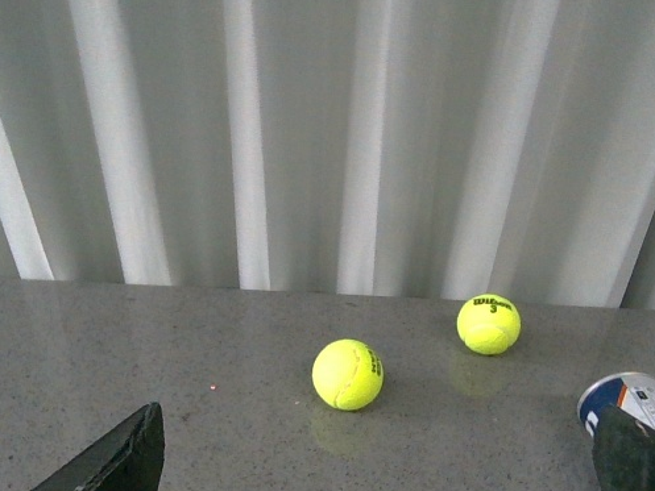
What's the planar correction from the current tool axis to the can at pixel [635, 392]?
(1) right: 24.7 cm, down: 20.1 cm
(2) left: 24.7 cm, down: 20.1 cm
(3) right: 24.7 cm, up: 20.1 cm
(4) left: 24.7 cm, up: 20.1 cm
(1)
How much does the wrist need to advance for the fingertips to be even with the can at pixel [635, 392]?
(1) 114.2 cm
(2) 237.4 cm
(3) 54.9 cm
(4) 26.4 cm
(4)
